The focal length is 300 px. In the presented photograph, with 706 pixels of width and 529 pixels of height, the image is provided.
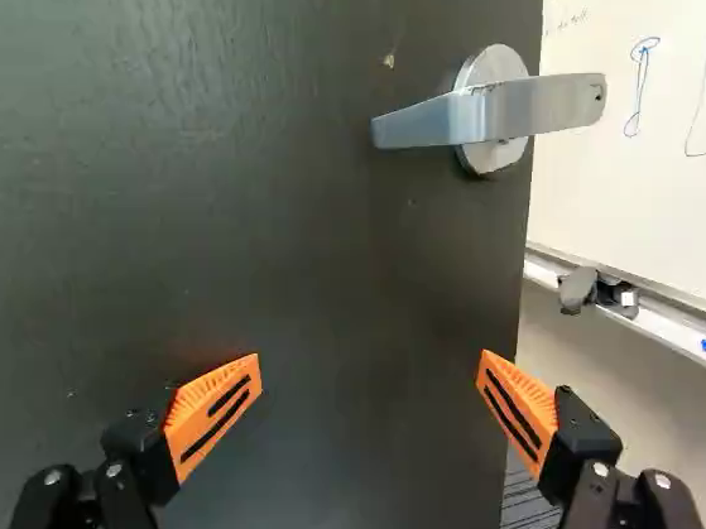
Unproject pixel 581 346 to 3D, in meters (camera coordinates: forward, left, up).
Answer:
(0.774, -0.608, -0.219)

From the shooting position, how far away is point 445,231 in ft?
0.76

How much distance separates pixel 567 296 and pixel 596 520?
646 millimetres

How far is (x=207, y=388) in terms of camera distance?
0.450ft

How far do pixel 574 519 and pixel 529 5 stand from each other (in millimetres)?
313

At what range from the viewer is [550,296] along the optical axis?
2.825 feet

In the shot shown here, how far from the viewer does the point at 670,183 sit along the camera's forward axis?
493 millimetres

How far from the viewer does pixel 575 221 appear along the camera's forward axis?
0.68 meters

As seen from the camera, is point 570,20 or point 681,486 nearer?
point 681,486

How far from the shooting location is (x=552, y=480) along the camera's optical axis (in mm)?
107

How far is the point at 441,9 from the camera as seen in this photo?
19.8cm

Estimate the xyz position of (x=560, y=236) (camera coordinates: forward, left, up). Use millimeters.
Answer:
(719, -494, 65)

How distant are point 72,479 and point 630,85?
0.83m

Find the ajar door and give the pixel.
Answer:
(322, 253)

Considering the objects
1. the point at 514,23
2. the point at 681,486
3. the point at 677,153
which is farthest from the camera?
the point at 677,153

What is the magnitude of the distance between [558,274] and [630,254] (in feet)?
0.52

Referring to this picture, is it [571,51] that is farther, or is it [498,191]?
[571,51]

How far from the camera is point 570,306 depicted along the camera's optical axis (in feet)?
1.95
